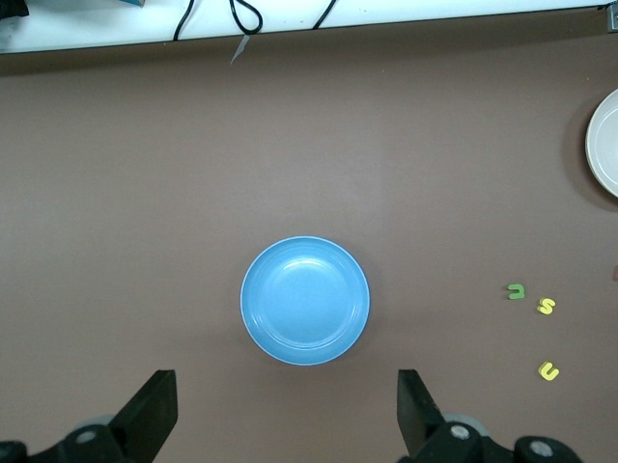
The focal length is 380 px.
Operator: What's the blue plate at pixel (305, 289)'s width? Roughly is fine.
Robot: Approximately 0.20 m.
